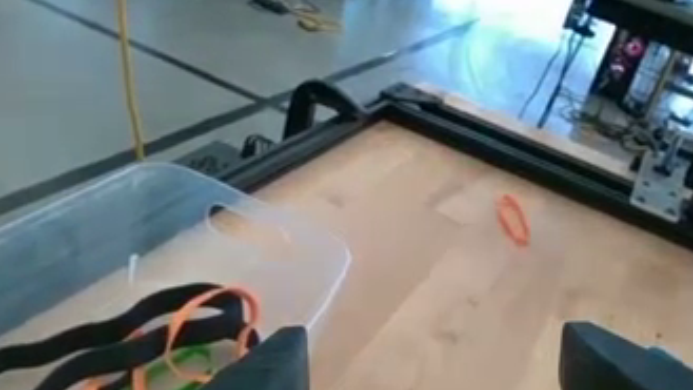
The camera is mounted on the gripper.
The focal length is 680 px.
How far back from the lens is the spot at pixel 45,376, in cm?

around 34.2 centimeters

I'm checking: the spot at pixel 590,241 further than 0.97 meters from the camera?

nope

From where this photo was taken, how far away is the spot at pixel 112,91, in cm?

around 255.3 centimeters

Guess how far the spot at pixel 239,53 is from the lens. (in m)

around 3.162 meters

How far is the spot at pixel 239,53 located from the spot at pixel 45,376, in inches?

around 115.5 inches

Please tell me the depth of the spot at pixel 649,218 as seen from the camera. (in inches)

around 26.4 inches

